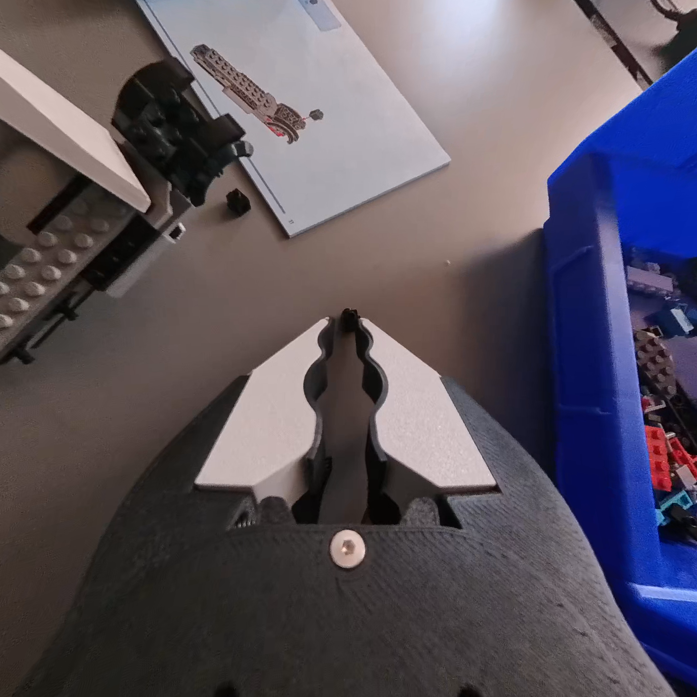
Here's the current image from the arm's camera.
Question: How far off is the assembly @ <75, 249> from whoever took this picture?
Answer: The camera sees the assembly @ <75, 249> at a depth of 10.3 centimeters.

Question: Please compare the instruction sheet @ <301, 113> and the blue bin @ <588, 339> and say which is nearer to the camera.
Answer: In this photo, of the instruction sheet @ <301, 113> and the blue bin @ <588, 339>, the one closer to the camera is the blue bin.

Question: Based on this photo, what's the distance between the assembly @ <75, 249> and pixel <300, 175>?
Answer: Pixel <300, 175> lies at a distance from the assembly @ <75, 249> of about 12.4 centimeters.

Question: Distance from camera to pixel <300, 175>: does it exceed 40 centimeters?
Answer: no

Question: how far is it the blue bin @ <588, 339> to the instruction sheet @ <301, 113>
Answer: The actual distance between the blue bin @ <588, 339> and the instruction sheet @ <301, 113> is close to 21.2 centimeters.

